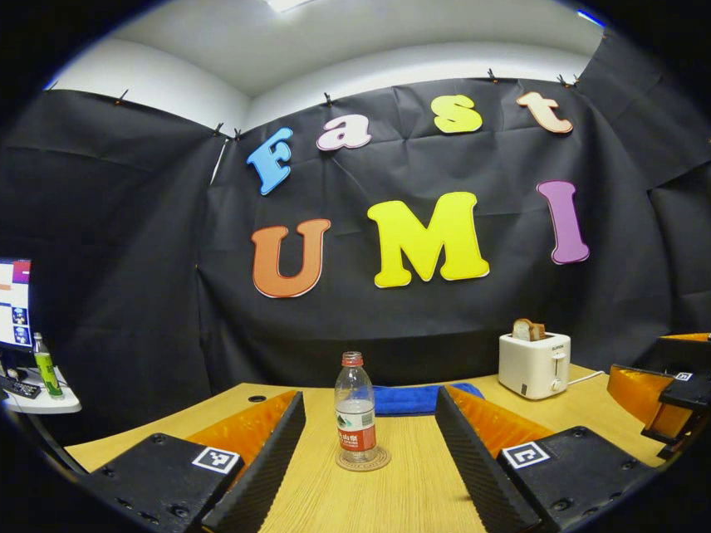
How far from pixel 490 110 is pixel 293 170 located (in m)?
0.810

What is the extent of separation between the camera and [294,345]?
2.400ft

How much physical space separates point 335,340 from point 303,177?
0.665 m

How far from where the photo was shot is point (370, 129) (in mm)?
887

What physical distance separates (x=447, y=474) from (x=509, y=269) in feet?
1.903

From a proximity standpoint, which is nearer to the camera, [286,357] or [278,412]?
[278,412]

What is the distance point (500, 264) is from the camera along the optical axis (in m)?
0.634

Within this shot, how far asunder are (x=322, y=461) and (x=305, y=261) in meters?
0.621

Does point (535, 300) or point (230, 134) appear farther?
point (230, 134)

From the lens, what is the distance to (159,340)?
0.656m

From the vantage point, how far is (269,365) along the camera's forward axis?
75.1cm

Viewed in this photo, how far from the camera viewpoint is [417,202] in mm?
745

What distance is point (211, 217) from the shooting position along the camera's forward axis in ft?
3.114

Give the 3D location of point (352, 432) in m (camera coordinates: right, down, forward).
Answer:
(-0.008, 0.261, 0.297)

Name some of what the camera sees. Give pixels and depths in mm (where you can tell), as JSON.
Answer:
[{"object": "blue cloth", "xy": [411, 398], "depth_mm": 510}, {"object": "round coaster", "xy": [363, 460], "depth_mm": 292}, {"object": "wooden desk", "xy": [416, 510]}, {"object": "white toaster", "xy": [534, 364], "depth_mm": 400}, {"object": "bottle", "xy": [354, 411], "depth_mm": 304}]

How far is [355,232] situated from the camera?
784mm

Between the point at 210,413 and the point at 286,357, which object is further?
the point at 286,357

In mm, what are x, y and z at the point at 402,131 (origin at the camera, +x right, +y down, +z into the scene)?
(162, -566, 839)
